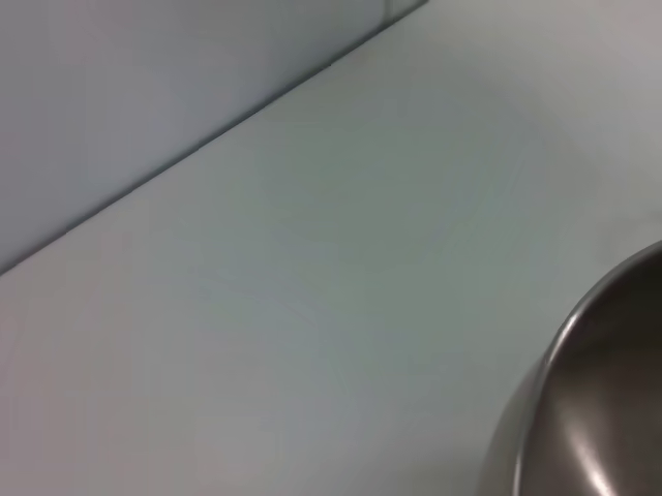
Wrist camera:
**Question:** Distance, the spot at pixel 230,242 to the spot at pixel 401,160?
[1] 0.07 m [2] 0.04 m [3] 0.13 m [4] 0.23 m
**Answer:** 3

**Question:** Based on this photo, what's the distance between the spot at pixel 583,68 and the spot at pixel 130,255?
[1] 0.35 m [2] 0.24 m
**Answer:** 1

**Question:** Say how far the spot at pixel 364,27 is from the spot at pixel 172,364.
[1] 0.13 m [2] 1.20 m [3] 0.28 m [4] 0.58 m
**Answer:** 3

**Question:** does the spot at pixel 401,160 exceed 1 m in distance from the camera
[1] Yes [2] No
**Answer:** 2

